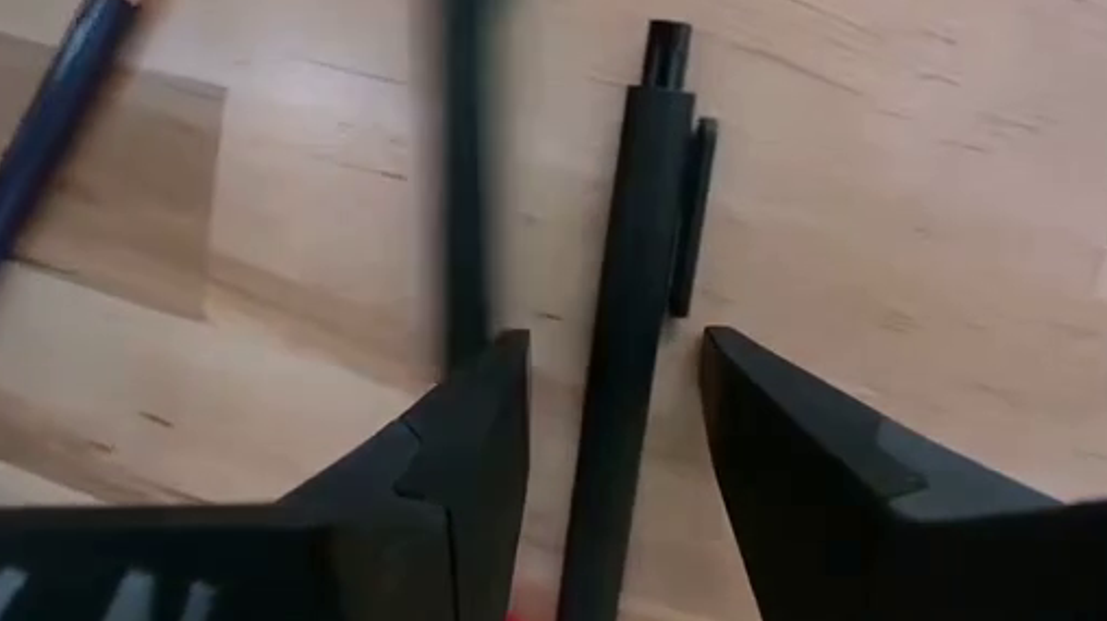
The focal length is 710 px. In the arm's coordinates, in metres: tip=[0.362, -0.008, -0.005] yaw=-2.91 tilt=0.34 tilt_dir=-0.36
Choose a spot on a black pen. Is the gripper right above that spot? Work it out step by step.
Black pen: at (628, 258)
Going straight down, the gripper lands at: (628, 356)
Error right in the picture: about 0.000 m
Error up in the picture: about 0.016 m
Picture right, in the arm's axes = (cos(yaw), sin(yaw)) = (cos(-2.91), sin(-2.91)) = (-0.973, -0.230)
Picture up, in the arm's axes = (-sin(yaw), cos(yaw)) = (0.230, -0.973)
Move = error right * picture right + error up * picture up = 0.000 * (-0.973, -0.230) + 0.016 * (0.230, -0.973) = (0.004, -0.016) m
New position = tip + move = (0.362, -0.008) + (0.004, -0.016) = (0.366, -0.024) m
Length of the move = sqrt(0.004^2 + (-0.016)^2) = 0.016 m
Lined up (within 0.02 m)? 0.016 < 0.02, so yes
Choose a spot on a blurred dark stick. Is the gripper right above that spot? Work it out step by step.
Blurred dark stick: at (471, 105)
Going straight down, the gripper lands at: (628, 356)
Error right in the picture: about -0.027 m
Error up in the picture: about 0.038 m
Picture right, in the arm's axes = (cos(yaw), sin(yaw)) = (cos(-2.91), sin(-2.91)) = (-0.973, -0.230)
Picture up, in the arm's axes = (-sin(yaw), cos(yaw)) = (0.230, -0.973)
Move = error right * picture right + error up * picture up = -0.027 * (-0.973, -0.230) + 0.038 * (0.230, -0.973) = (0.035, -0.031) m
New position = tip + move = (0.362, -0.008) + (0.035, -0.031) = (0.397, -0.039) m
Length of the move = sqrt(0.035^2 + (-0.031)^2) = 0.047 m
Lined up (within 0.02 m)? 0.047 >= 0.02, so no
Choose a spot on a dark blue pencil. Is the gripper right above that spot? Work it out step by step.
Dark blue pencil: at (14, 203)
Going straight down, the gripper lands at: (628, 356)
Error right in the picture: about -0.118 m
Error up in the picture: about 0.021 m
Picture right, in the arm's axes = (cos(yaw), sin(yaw)) = (cos(-2.91), sin(-2.91)) = (-0.973, -0.230)
Picture up, in the arm's axes = (-sin(yaw), cos(yaw)) = (0.230, -0.973)
Move = error right * picture right + error up * picture up = -0.118 * (-0.973, -0.230) + 0.021 * (0.230, -0.973) = (0.120, 0.007) m
New position = tip + move = (0.362, -0.008) + (0.120, 0.007) = (0.482, -0.001) m
Length of the move = sqrt(0.120^2 + 0.007^2) = 0.120 m
Lined up (within 0.02 m)? 0.120 >= 0.02, so no
